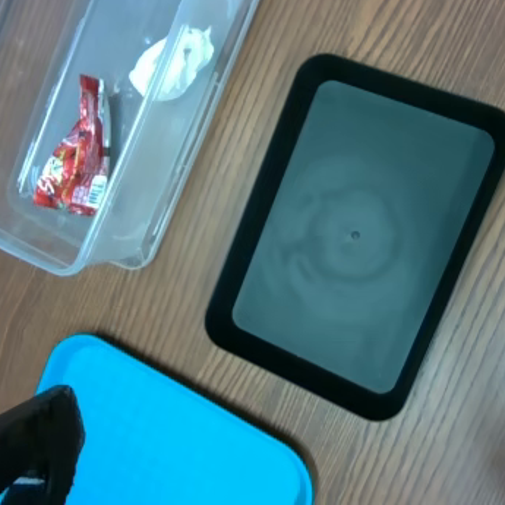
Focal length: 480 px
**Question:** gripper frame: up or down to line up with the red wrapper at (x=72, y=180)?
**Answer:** down

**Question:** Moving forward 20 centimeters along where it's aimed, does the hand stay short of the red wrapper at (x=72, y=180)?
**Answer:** yes

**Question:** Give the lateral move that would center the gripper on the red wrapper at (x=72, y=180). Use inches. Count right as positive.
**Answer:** -8.9

